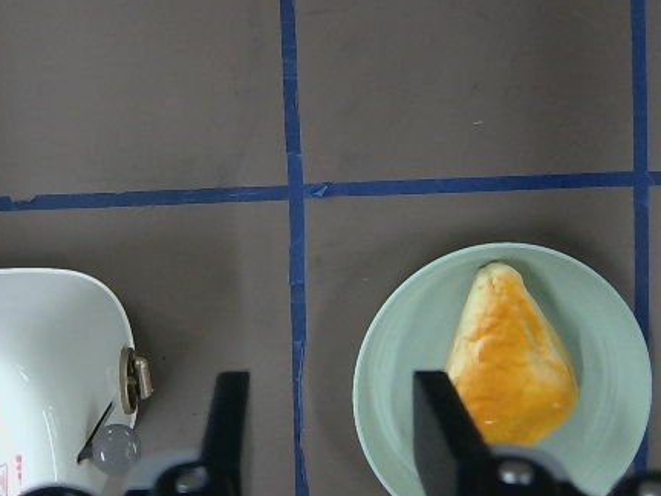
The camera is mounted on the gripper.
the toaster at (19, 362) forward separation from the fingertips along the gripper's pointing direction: 165 mm
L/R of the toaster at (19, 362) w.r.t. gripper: left
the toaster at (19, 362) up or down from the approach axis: down
